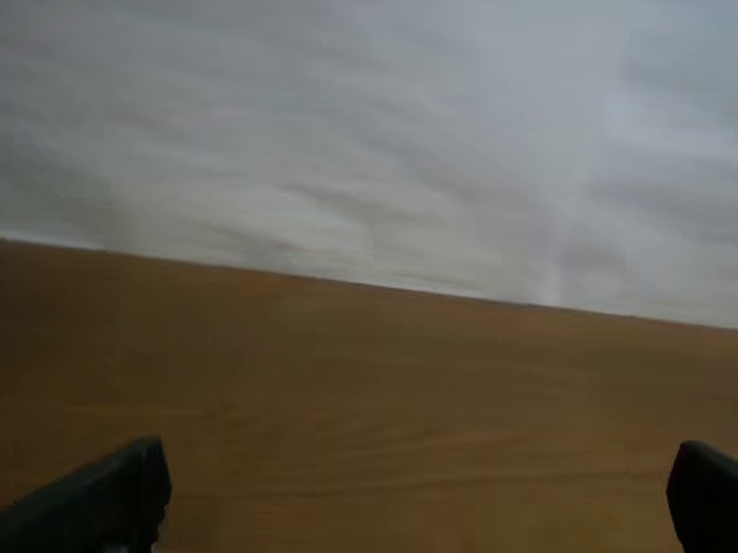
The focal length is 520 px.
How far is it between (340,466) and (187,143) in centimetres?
40.9

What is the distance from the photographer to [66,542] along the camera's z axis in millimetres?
77

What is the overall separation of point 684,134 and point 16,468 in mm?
707

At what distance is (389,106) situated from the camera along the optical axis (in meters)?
0.584

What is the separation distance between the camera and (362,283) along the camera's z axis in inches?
26.63

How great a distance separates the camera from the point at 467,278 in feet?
2.207

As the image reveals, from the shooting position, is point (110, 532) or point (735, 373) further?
point (735, 373)

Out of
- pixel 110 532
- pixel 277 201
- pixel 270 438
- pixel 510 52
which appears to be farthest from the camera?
pixel 277 201

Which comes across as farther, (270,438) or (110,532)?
(270,438)

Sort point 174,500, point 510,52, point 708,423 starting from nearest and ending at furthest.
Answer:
1. point 174,500
2. point 708,423
3. point 510,52

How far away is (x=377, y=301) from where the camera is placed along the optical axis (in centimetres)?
63.8

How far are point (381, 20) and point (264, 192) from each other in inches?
9.14

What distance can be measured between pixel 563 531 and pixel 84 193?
609mm

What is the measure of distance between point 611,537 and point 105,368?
0.420 meters

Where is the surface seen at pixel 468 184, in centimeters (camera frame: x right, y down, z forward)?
(12.1, -11.1, 61.9)

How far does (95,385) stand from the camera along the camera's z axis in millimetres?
437

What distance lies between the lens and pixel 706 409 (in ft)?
1.660

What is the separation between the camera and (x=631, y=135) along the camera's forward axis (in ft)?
1.931

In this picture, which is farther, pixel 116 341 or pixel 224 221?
pixel 224 221

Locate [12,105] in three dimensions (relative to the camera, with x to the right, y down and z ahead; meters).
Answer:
(-0.381, -0.184, 0.590)

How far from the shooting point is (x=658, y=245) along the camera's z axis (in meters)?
0.646

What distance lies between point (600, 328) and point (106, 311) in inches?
22.37

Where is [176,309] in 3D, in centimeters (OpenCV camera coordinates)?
(-19.9, 3.4, 55.9)
